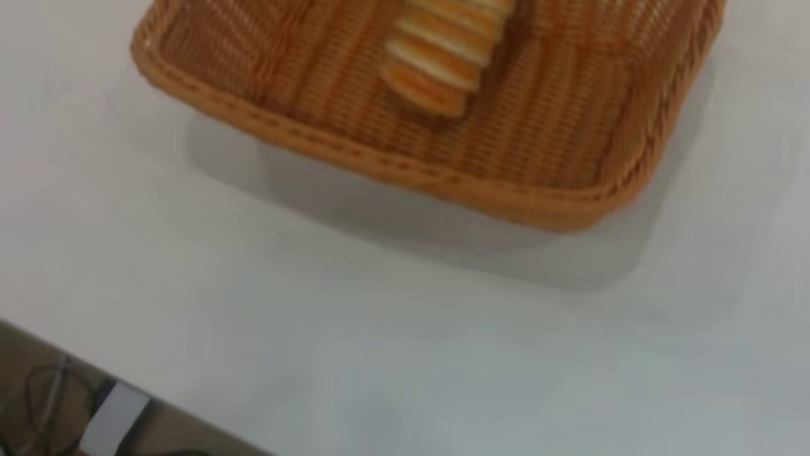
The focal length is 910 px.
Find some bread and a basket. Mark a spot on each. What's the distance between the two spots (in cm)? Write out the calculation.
Bread: at (443, 42), depth: about 51.5 cm
Basket: at (565, 129), depth: about 54.7 cm
Gap in the image plane: about 8.3 cm
Depth gap = 54.7 - 51.5 = 3.2 cm
Total distance = sqrt(gap in the image plane^2 + depth gap^2) = sqrt(8.3^2 + 3.2^2) = 8.9 cm
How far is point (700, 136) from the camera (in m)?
0.552
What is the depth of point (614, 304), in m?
0.515
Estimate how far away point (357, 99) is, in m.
0.564
